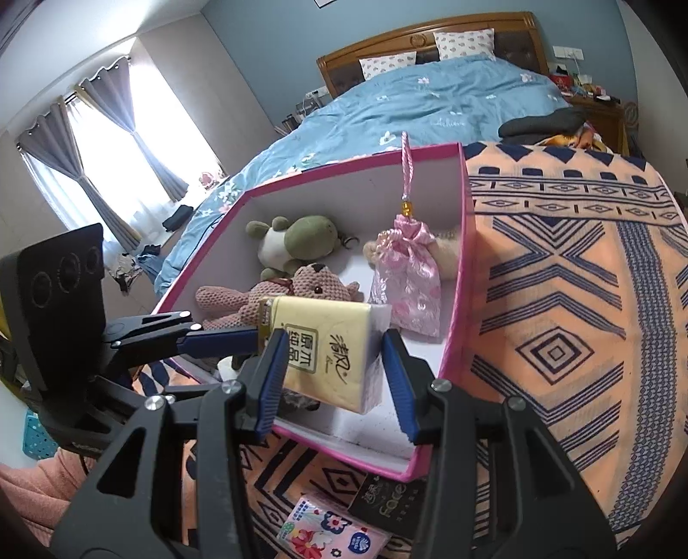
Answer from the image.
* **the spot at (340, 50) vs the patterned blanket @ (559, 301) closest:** the patterned blanket @ (559, 301)
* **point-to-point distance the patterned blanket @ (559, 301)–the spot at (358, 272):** 8.5 in
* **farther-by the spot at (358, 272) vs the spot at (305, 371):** 6.9 in
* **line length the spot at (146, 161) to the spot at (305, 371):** 103.9 in
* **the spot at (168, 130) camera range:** 74.2 in
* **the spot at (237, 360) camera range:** 8.3 in
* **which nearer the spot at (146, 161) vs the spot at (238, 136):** the spot at (146, 161)
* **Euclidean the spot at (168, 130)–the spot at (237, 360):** 103.4 in
